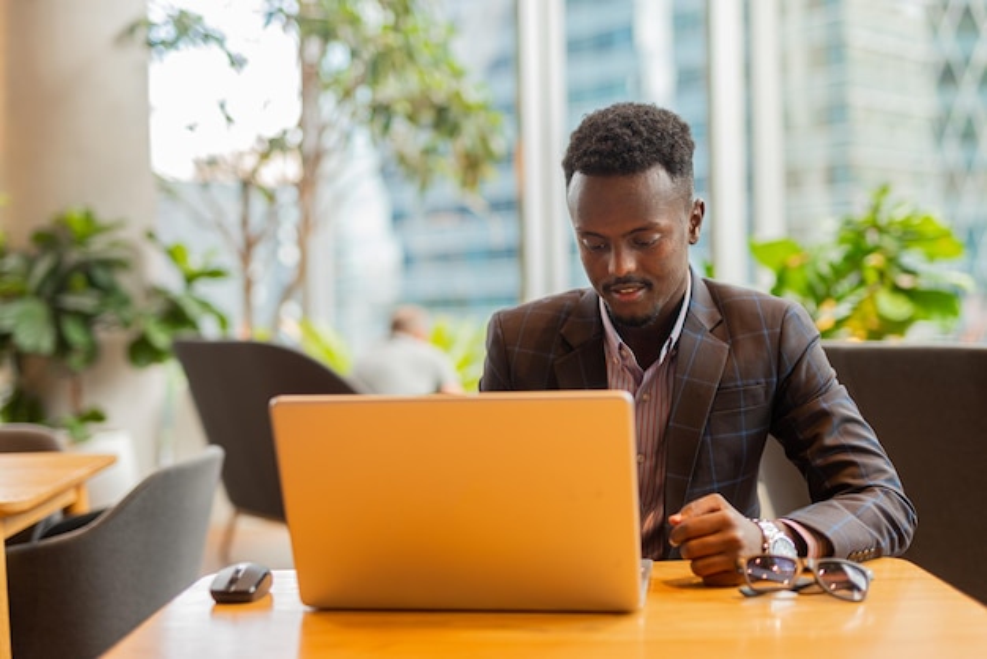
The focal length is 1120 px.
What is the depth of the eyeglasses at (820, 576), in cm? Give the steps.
Opposite edges: (742, 573), (870, 582)
True span ~ 14.8 cm
Apparent span = sqrt((870 - 742)**2 + (582 - 573)**2) = 128 px
Depth = focal length * true span / apparent span = 1120 * 14.8 / 128 = 129.5 cm
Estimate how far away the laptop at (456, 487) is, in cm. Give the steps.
Opposite edges: (283, 504), (638, 499)
True span ~ 36.8 cm
Apparent span = sqrt((638 - 283)**2 + (504 - 499)**2) = 355 px
Depth = focal length * true span / apparent span = 1120 * 36.8 / 355 = 116.1 cm
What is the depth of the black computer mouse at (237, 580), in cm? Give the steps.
Opposite edges: (210, 585), (272, 584)
True span ~ 7.5 cm
Apparent span = sqrt((272 - 210)**2 + (585 - 584)**2) = 62 px
Depth = focal length * true span / apparent span = 1120 * 7.5 / 62 = 135.5 cm
